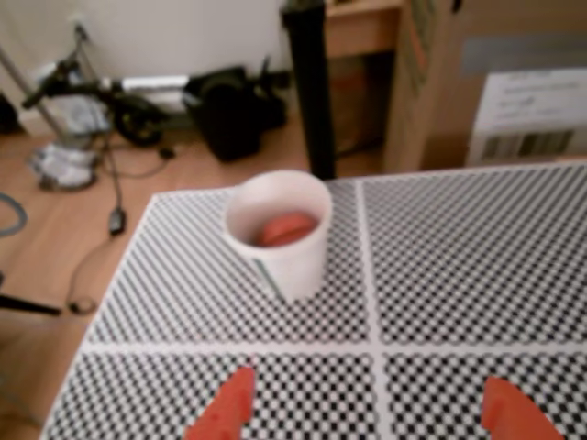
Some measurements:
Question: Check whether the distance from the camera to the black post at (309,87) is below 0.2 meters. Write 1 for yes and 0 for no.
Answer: 0

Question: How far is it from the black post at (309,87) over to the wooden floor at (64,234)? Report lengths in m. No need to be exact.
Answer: About 1.14 meters.

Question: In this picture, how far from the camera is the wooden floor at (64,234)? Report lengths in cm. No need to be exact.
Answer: About 111 centimeters.

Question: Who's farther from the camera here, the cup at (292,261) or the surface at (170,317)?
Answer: The surface at (170,317).

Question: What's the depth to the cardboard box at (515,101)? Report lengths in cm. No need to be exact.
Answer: About 43 centimeters.

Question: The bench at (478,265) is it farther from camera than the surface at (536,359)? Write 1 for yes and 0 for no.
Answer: 1

